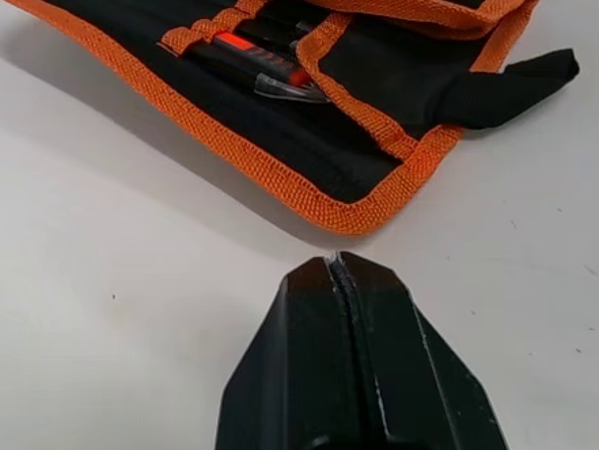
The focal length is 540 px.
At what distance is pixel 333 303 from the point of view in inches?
2.97

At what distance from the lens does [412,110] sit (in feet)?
0.607

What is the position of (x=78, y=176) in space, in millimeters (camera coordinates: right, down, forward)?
(-73, -16, 175)

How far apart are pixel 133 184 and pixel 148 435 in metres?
0.081

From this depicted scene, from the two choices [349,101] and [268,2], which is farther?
[268,2]

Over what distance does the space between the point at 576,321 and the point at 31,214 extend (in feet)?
0.536

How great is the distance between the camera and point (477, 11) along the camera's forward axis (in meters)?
0.195

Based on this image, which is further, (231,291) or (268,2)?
(268,2)

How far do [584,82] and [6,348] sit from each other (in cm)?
21.6

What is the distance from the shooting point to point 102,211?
16.6 centimetres

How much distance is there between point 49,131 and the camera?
0.187 m

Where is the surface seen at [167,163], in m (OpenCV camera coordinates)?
(-0.044, -0.021, 0.179)

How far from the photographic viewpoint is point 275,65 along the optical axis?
19.2 centimetres

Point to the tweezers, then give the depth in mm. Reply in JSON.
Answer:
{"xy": [260, 56], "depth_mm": 195}

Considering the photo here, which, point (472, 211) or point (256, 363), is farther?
point (472, 211)

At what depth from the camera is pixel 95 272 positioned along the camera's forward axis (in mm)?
153

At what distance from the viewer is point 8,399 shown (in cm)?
13.2

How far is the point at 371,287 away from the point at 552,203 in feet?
0.384
